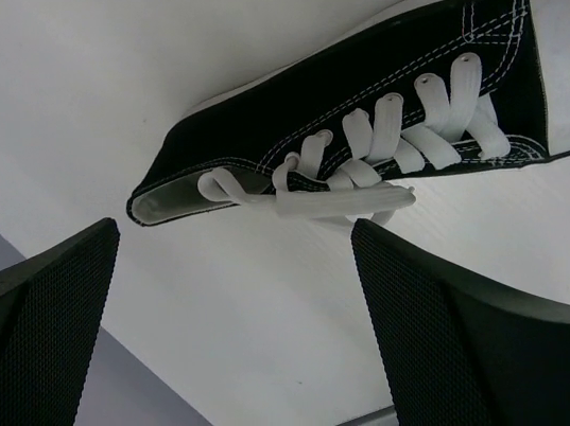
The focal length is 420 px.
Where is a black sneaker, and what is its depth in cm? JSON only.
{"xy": [456, 82], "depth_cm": 17.1}
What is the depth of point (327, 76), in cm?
19.8
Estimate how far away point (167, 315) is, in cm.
38.7
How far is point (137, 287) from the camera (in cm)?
38.5
